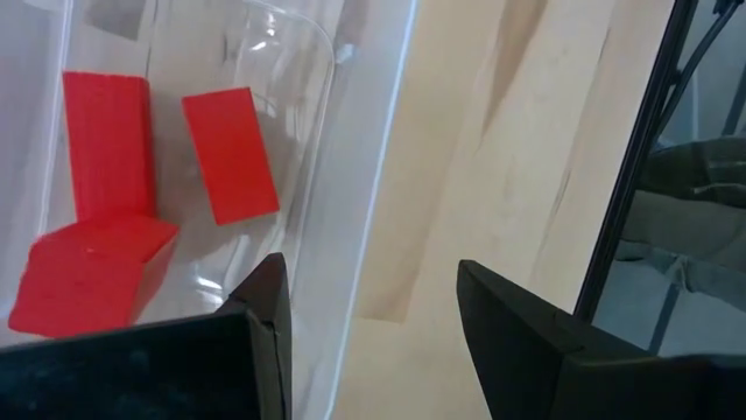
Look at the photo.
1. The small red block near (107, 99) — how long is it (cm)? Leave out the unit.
5.7
